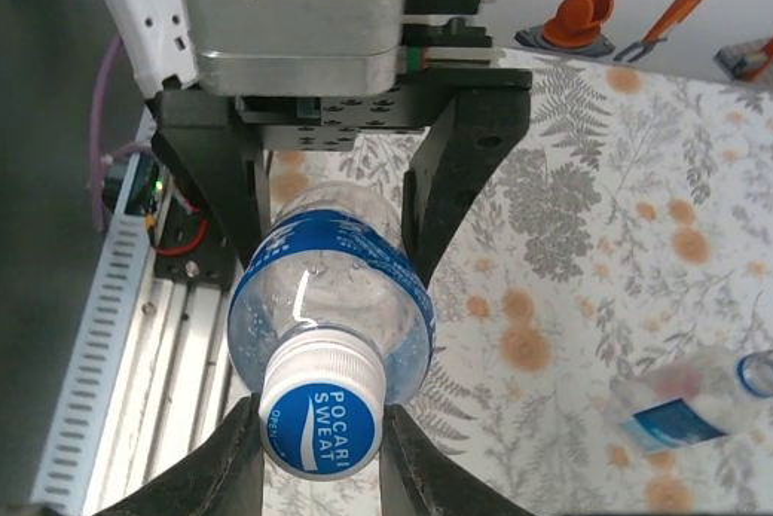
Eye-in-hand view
Operator: What's the camera's distance to the white cap?
Robot: 5.1 in
Operator: Grasp planning: width of the white cap?
Robot: 1.1 in
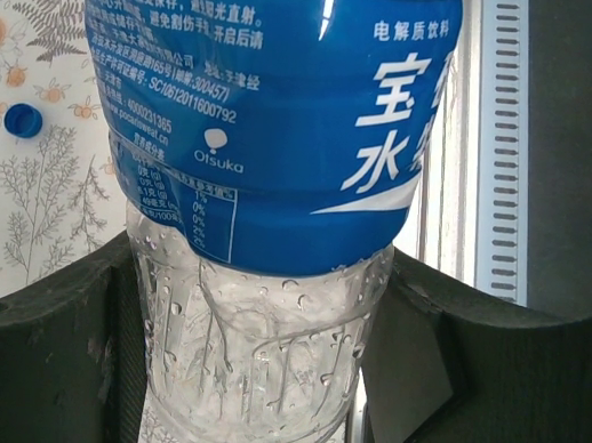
Operator: What's the camera's distance to the bottle at (272, 32)?
Robot: 2.2 in
Operator: Grasp planning: width of the blue cap?
Robot: 1.3 in
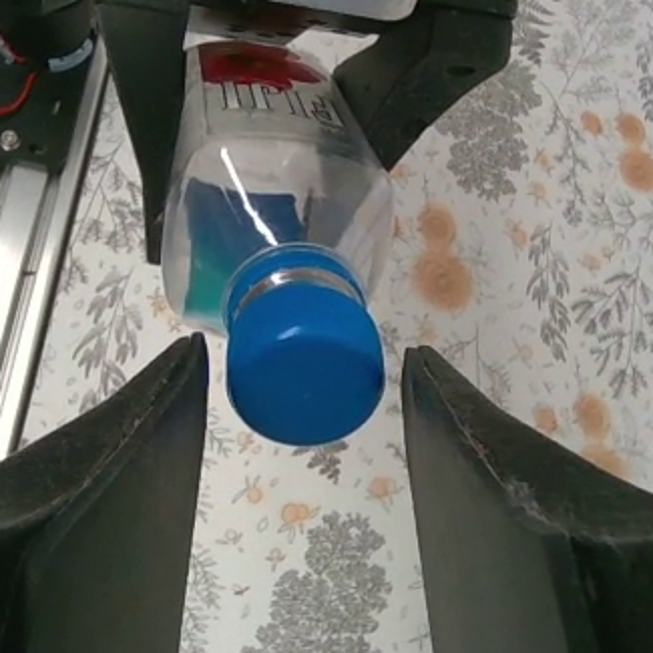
Operator: What's the camera's distance to the blue cap?
Robot: 5.6 in
